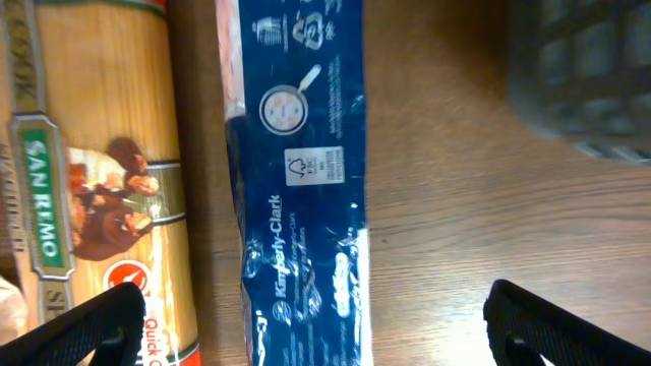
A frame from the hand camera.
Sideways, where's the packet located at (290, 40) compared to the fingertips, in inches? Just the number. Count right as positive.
-0.5

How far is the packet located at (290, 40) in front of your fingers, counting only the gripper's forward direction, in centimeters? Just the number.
5.6

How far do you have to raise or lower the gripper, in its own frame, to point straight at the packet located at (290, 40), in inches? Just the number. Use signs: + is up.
2.6

